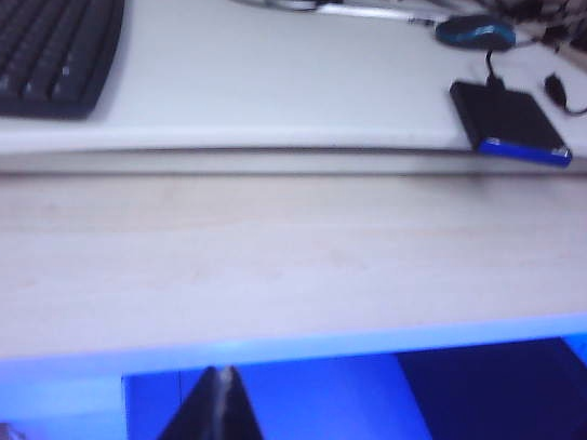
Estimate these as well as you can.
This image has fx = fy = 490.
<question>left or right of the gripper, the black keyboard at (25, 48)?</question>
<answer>Left, that's it.</answer>
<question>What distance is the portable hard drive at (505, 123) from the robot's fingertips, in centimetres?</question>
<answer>Around 41.0 centimetres to the portable hard drive at (505, 123).</answer>
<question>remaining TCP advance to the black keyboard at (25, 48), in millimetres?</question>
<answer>330 millimetres along the approach axis.</answer>
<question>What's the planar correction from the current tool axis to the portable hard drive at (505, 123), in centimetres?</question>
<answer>In gripper coordinates, pointing the fingers straight at the portable hard drive at (505, 123) calls for a shift of 21.3 centimetres to the right and 8.5 centimetres down.</answer>
